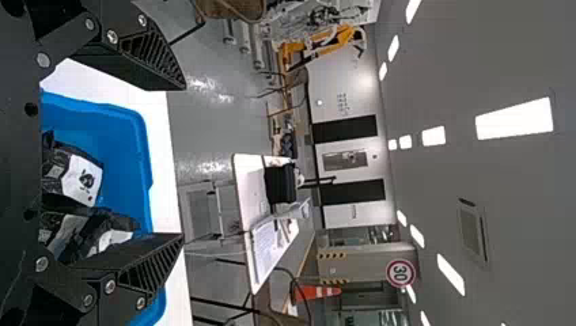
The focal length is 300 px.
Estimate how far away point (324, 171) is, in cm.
841.0
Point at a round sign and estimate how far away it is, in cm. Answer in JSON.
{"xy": [401, 270], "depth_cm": 488.1}
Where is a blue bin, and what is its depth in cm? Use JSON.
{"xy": [102, 128], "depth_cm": 45.7}
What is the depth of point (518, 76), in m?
2.544
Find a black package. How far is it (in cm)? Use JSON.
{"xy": [72, 171], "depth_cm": 37.6}
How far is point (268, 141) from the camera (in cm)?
446.5
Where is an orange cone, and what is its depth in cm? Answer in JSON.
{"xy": [314, 292], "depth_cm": 481.1}
